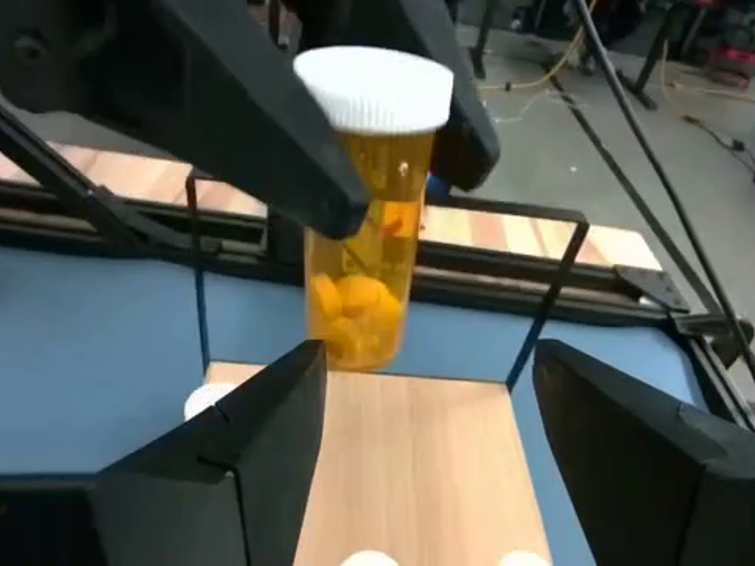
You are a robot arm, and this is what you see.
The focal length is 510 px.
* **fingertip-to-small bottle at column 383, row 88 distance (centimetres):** 5.9
